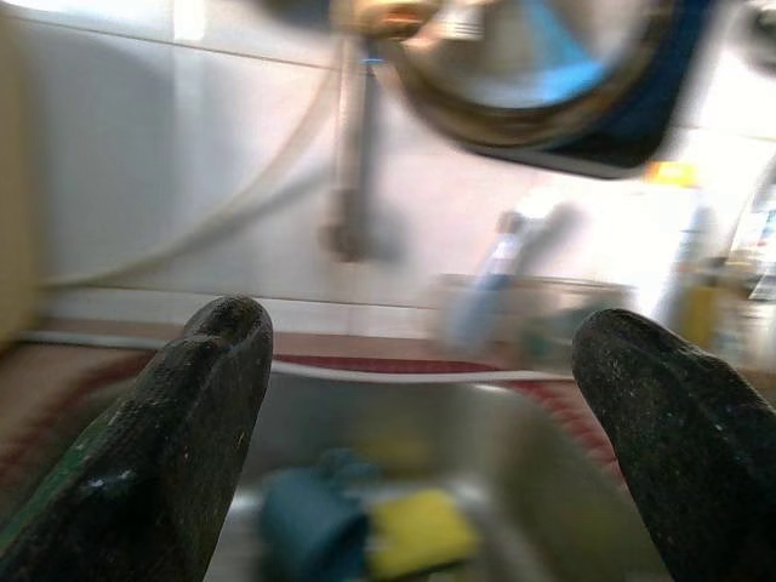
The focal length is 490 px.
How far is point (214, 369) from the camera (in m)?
0.072
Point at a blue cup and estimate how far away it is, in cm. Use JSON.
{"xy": [313, 528], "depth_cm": 38.9}
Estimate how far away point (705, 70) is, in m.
0.548
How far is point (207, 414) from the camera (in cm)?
7.0
